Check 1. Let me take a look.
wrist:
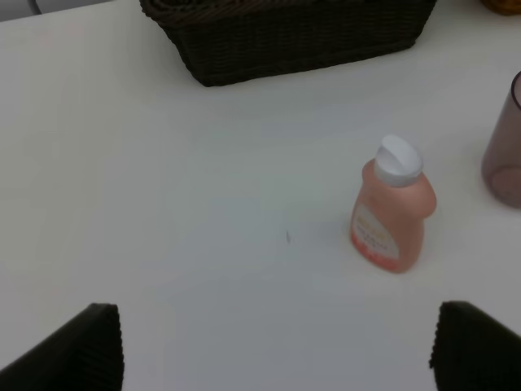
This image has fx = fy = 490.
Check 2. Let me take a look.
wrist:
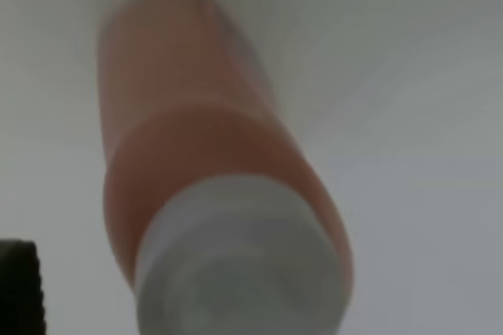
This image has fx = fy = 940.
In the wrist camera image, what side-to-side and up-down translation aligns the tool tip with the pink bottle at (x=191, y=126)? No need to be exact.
0.02 meters to the left, then 0.01 meters up.
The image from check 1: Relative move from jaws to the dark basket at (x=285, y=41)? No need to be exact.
0.02 meters to the right, then 0.03 meters up, then 0.38 meters forward.
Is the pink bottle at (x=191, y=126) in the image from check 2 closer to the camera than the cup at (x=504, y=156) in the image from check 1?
Yep.
